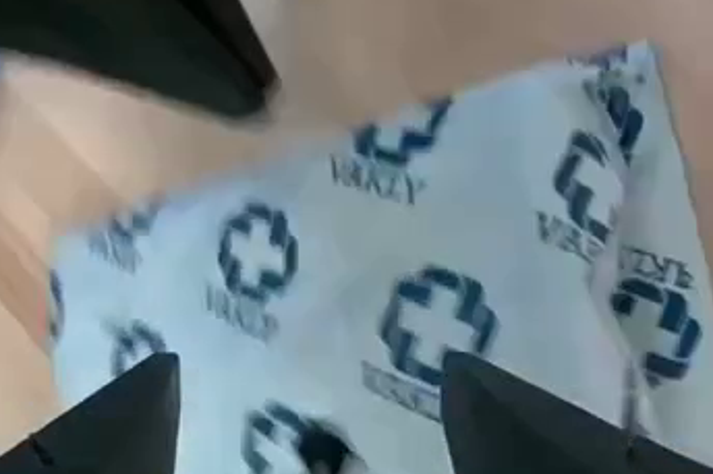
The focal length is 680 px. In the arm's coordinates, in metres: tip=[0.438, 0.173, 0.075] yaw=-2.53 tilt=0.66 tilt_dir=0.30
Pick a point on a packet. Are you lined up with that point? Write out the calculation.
Packet: pixel (390, 338)
Where the gripper would land, going straight down: (474, 317)
Offset right in the picture ≈ -0.022 m
Offset up in the picture ≈ -0.009 m
Picture right, in the arm's axes = (cos(yaw), sin(yaw)) = (cos(-2.53), sin(-2.53)) = (-0.819, -0.574)
Picture up, in the arm's axes = (-sin(yaw), cos(yaw)) = (0.574, -0.819)
Move = offset right × picture right + offset up × picture up = -0.022 × (-0.819, -0.574) + (-0.009) × (0.574, -0.819) = (0.013, 0.020) m
Target = tip + move = (0.438, 0.173) + (0.013, 0.020) = (0.451, 0.193) m
Distance to move = √(0.013² + 0.020²) = 0.024 m
Lined up (within 0.02 m)? 0.024 ≥ 0.02, so no
